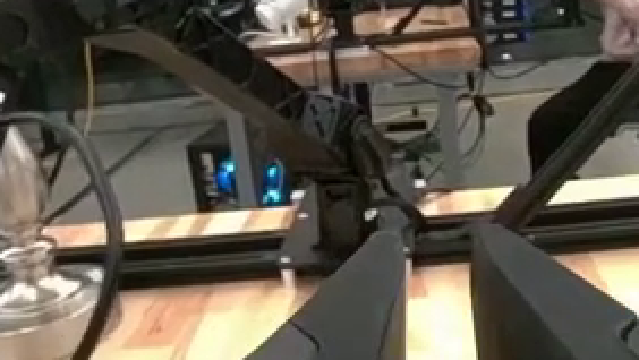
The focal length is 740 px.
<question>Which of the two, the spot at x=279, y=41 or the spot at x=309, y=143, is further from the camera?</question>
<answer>The spot at x=279, y=41.</answer>
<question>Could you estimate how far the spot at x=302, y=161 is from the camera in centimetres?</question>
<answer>64.3cm.</answer>
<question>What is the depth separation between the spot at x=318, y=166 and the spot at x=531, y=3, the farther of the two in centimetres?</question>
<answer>174.0cm.</answer>
